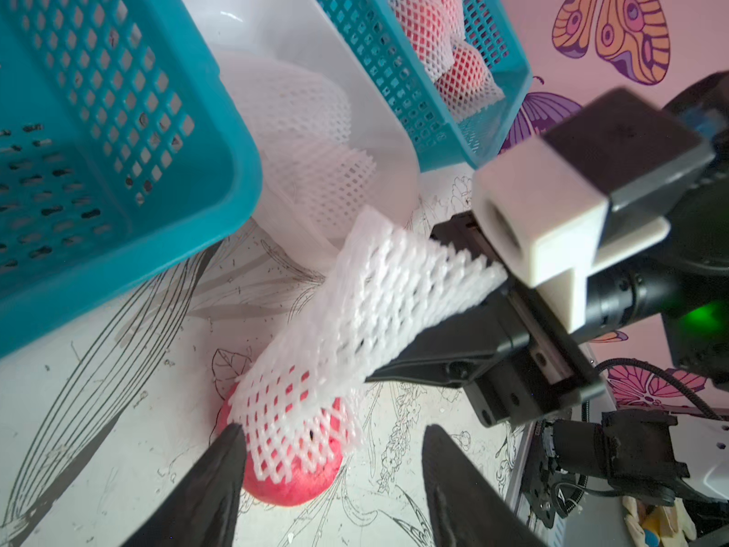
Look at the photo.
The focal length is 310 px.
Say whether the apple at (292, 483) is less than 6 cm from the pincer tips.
no
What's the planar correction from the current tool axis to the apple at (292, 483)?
left 2.2 cm; down 7.2 cm
